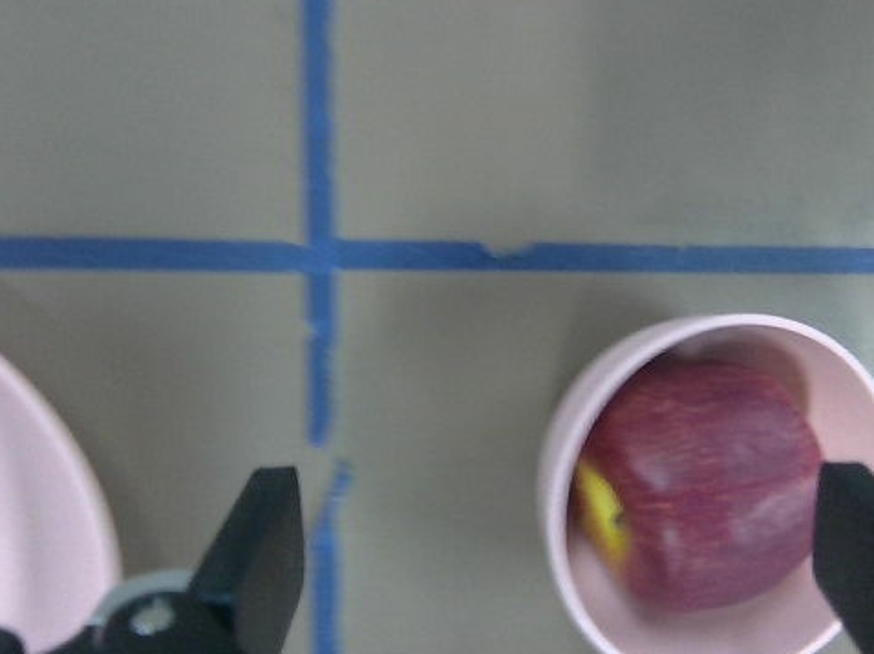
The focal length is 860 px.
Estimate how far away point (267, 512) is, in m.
0.126
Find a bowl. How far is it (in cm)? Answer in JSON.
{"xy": [728, 647], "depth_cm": 28.0}
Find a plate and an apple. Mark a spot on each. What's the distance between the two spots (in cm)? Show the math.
Plate: at (6, 537), depth ~ 25.3 cm
Apple: at (701, 455), depth ~ 25.1 cm
Offset across the image ~ 20.7 cm
Depth offset = 25.3 - 25.1 = 0.2 cm
Distance = sqrt(offset across the image**2 + depth offset**2) = sqrt(20.7**2 + 0.2**2) = 20.7 cm
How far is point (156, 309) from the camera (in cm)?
26.4
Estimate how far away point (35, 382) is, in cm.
25.8
